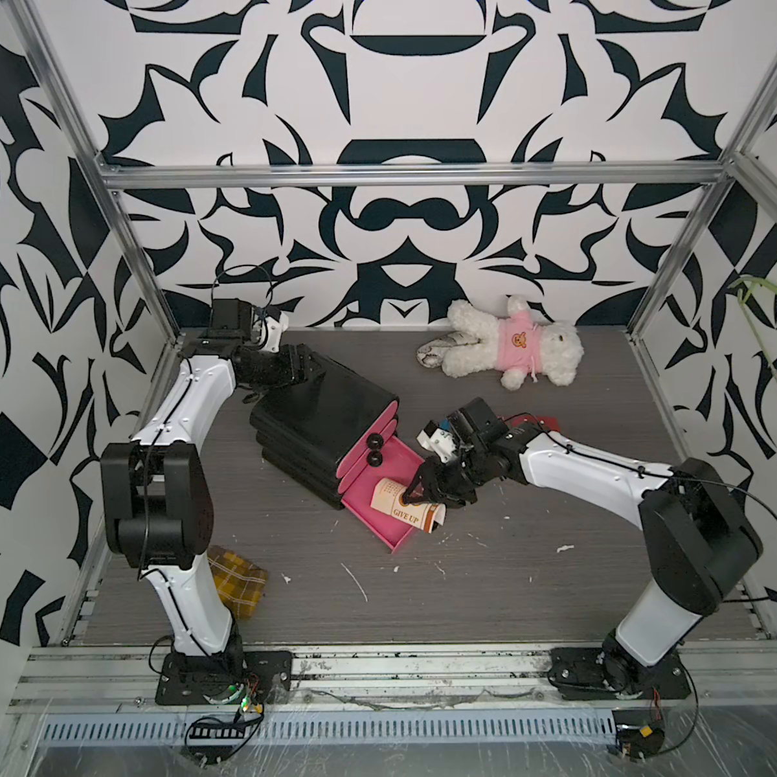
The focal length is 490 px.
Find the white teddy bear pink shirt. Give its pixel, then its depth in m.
(515, 346), 1.088 m
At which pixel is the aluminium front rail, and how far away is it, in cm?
(103, 676), 76.9 cm
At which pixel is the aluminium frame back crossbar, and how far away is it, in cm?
(215, 173), 94.5 cm
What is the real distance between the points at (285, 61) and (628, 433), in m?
0.961
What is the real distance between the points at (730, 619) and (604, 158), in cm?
84.9
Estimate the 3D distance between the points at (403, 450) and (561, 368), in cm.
40.9
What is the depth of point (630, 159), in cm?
94.3
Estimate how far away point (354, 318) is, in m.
1.246
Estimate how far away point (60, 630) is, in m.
0.844
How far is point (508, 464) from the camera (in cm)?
66.5
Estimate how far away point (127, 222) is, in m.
1.016
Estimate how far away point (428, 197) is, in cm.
100.3
